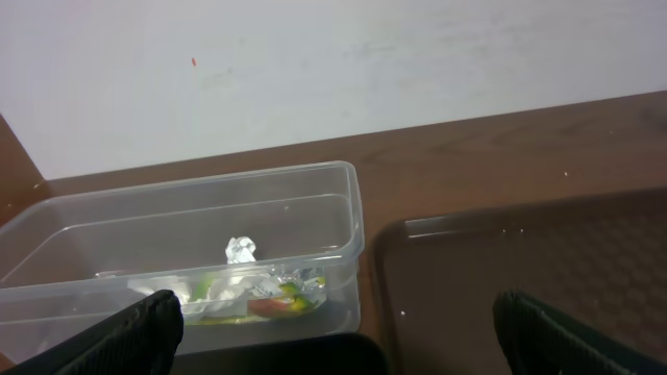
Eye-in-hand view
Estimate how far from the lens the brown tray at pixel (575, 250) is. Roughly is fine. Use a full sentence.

The brown tray lies at roughly 12 inches from the camera.

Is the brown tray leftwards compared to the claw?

Nope

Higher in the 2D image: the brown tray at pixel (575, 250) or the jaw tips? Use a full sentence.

The brown tray at pixel (575, 250) is higher in the 2D image.

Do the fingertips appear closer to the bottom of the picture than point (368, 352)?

Nope.

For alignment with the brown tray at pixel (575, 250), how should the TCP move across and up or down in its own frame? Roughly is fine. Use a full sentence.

To line the gripper up with the brown tray at pixel (575, 250) in its own frame, it should move 9 inches right and 5 inches down.

